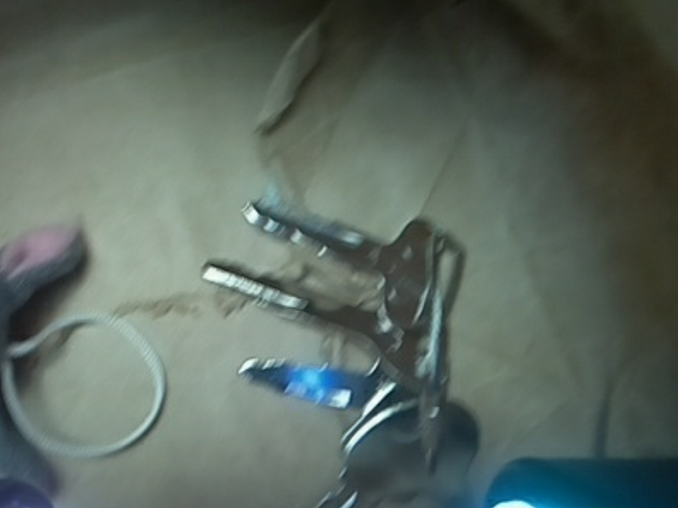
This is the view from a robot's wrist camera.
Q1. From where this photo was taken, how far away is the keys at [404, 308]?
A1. 14.5 cm

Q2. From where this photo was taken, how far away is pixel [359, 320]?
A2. 14.3 cm

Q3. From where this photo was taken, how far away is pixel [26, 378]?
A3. 12.6 cm

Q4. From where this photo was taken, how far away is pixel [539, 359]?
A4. 14.7 cm

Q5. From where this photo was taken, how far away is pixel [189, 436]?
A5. 13.1 cm

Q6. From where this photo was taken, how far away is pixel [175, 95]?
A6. 14.6 cm

